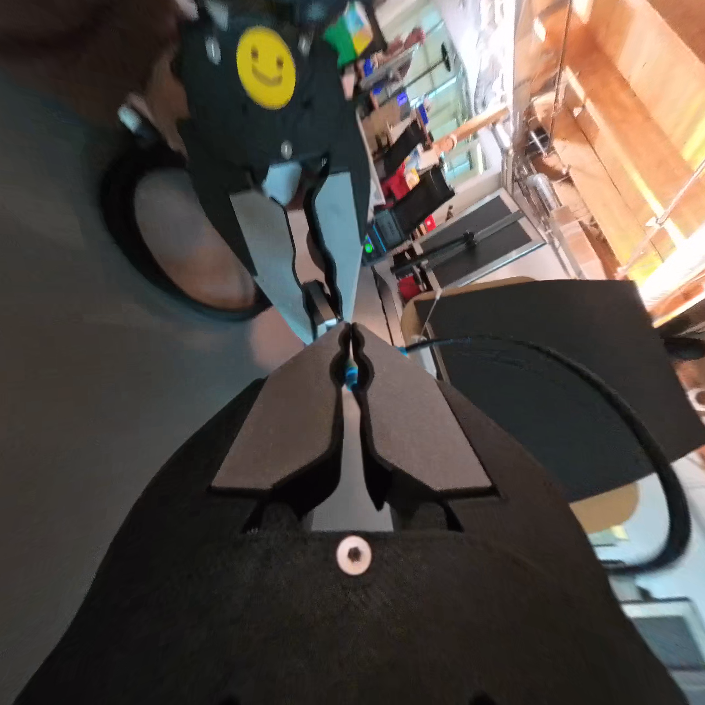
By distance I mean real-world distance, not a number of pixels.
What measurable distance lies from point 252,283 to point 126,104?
132 mm

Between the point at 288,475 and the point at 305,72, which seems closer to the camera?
the point at 288,475

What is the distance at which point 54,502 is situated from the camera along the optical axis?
4.48 inches

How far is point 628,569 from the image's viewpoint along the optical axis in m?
0.149

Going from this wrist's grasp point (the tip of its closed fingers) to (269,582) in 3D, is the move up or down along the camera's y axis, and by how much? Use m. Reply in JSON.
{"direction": "down", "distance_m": 0.050}

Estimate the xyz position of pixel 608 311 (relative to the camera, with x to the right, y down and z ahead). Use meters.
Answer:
(0.410, -0.066, 0.474)

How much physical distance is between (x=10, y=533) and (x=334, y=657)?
134 mm

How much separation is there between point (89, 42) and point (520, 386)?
1.536 feet

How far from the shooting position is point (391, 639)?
0.041 meters

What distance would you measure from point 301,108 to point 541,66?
7086mm

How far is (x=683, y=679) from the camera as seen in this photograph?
561 mm

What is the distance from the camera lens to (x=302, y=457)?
0.071 metres

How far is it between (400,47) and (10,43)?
4712mm

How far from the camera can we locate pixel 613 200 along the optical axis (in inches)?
179.45

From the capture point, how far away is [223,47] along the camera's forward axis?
0.123 meters

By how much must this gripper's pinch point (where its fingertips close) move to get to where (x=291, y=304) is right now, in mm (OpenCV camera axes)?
(-37, -15, 28)

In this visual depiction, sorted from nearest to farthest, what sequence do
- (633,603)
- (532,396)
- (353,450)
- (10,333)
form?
(10,333) → (353,450) → (532,396) → (633,603)

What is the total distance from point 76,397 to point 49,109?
0.158m

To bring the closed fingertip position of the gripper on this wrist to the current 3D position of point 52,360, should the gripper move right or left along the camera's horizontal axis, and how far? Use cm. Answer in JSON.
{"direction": "left", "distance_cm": 12.8}

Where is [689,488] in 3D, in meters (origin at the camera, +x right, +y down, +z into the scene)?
(5.346, 2.151, 4.689)

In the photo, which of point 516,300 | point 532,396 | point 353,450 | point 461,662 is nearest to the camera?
point 461,662

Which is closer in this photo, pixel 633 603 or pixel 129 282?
pixel 129 282

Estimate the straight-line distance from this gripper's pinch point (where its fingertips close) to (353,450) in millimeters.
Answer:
213

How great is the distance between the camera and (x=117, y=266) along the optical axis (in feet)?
0.540

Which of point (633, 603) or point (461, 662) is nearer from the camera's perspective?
point (461, 662)

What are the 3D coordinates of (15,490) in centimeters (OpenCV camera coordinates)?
(-12.1, 5.0, 10.6)

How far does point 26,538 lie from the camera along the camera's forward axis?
0.345 feet
